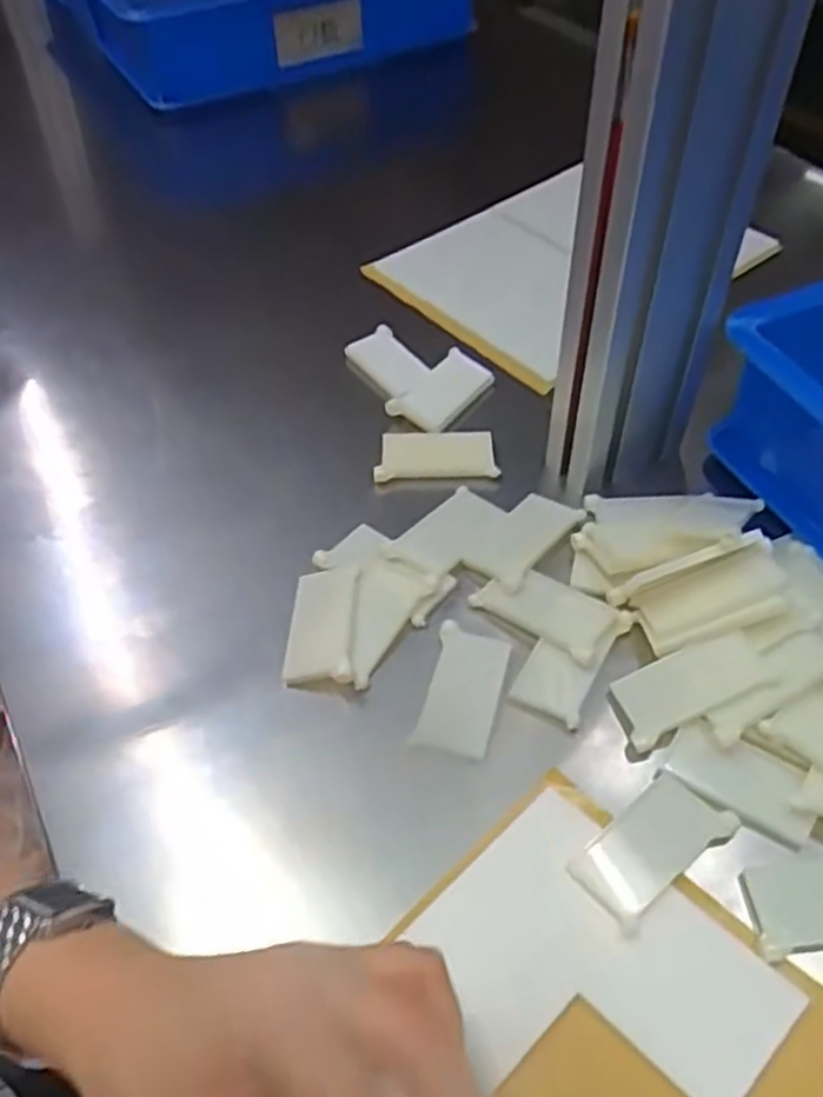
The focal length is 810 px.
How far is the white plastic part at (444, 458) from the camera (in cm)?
51.1
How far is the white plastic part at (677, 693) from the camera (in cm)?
40.0
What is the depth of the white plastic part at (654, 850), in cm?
35.9
